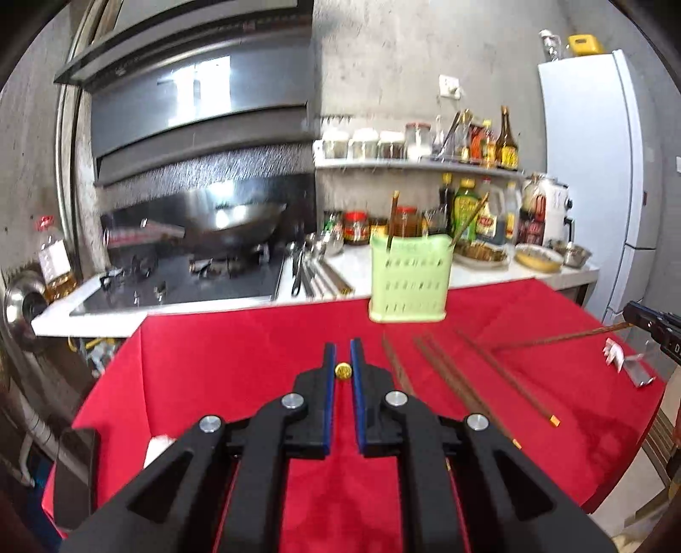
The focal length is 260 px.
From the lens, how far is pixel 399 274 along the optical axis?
0.42 m

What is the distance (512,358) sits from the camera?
13.08 inches

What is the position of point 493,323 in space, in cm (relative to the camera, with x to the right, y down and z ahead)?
(28.3, 6.9, 42.1)

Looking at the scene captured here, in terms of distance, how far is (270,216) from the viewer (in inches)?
24.24

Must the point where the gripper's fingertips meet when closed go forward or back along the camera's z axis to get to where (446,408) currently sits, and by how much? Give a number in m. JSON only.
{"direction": "forward", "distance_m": 0.144}

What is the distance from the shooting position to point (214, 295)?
0.56 meters

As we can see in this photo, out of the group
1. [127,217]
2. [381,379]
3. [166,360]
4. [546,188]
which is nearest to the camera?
[381,379]

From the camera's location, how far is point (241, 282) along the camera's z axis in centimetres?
61.6

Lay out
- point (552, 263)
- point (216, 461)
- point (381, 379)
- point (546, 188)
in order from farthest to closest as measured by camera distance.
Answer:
point (546, 188)
point (552, 263)
point (381, 379)
point (216, 461)

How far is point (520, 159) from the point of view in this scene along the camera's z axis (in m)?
0.86

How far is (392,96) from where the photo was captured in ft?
2.41

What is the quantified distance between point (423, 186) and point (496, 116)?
0.50 meters

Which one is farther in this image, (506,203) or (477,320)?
(506,203)

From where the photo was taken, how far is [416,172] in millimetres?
861

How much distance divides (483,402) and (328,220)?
0.72 meters

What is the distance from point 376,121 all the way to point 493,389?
2.830ft

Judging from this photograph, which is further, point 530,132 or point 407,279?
point 530,132

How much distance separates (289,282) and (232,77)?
703 millimetres

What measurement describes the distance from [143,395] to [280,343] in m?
0.24

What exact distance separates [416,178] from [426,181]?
42 millimetres

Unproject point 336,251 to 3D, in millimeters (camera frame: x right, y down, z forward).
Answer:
(-12, -107, 793)

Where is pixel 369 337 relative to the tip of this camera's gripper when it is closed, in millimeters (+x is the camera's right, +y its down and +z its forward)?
(48, 48, 286)

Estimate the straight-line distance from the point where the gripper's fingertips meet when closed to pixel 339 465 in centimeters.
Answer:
16.8

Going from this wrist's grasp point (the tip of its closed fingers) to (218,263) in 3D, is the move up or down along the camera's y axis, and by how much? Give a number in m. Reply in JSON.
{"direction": "up", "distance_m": 0.097}

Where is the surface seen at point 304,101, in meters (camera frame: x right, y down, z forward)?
(-0.111, -0.582, 0.672)

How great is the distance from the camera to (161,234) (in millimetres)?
462

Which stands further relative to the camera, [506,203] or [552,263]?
[506,203]
